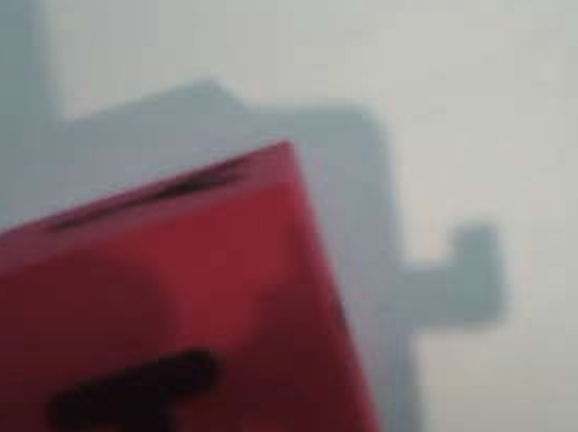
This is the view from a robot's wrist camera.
the spot at column 352, row 386 range from camera = 0.126 m.
the spot at column 7, row 274 distance from viewpoint = 0.123 m.
camera range gap the spot at column 519, row 242 over the spot at column 128, row 282 = 0.053 m.
